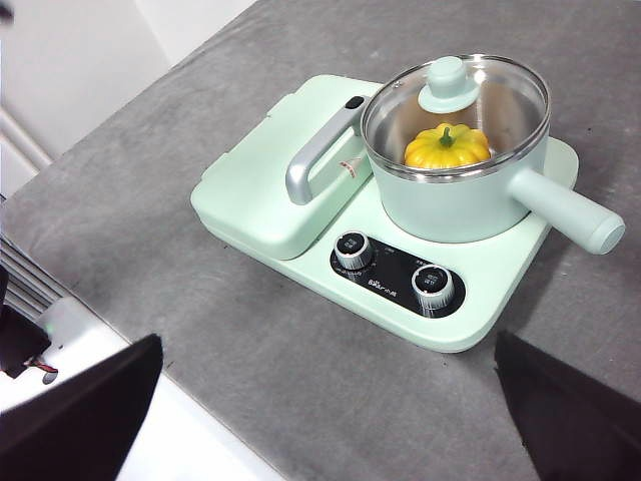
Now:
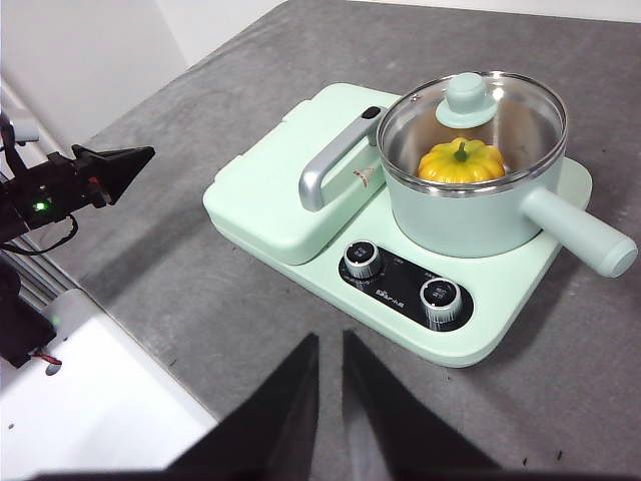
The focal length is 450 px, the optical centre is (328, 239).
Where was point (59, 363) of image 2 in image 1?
[55, 371]
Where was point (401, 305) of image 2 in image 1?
[393, 293]
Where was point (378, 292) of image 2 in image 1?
[370, 282]
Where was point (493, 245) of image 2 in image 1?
[482, 228]
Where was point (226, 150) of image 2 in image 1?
[212, 149]
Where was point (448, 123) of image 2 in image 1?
[431, 109]
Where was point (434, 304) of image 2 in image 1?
[426, 290]
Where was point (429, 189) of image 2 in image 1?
[415, 176]
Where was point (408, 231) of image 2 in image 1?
[397, 220]
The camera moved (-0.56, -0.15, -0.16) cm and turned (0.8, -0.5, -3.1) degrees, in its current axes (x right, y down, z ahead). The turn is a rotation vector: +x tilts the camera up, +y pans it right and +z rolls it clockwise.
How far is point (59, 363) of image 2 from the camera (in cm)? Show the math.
Same point in image 1: (55, 371)
Lens distortion: small
With the camera's turn undone = (55, 371) rotated by (-0.8, 0.5, 3.1) degrees = (52, 362)
Shift in x = 52 - 59 = -7 px, too small to triangulate
Estimated depth ≈ 51.8 cm
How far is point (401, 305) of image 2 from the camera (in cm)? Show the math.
Same point in image 1: (393, 293)
Lens distortion: small
With the camera's turn undone = (393, 293) rotated by (-0.8, 0.5, 3.1) degrees = (394, 303)
Shift in x = 394 - 401 = -7 px, too small to triangulate
Estimated depth ≈ 39.3 cm
